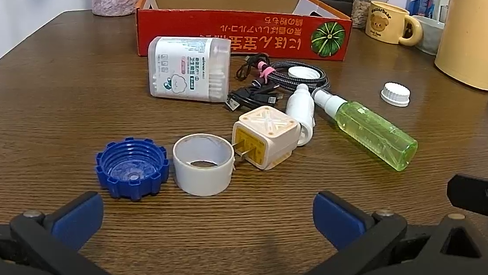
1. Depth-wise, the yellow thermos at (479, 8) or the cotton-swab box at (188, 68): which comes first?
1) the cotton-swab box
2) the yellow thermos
1)
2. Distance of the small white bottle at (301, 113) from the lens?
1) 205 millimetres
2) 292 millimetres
2)
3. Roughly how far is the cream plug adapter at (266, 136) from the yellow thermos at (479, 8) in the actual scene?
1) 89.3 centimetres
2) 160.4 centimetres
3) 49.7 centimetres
3)
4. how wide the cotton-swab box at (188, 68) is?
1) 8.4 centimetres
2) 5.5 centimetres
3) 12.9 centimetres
1)
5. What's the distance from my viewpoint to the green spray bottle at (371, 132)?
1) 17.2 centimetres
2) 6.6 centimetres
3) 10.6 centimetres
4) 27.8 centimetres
4)
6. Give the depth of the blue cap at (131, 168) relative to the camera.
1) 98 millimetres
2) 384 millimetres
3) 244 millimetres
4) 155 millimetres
3)
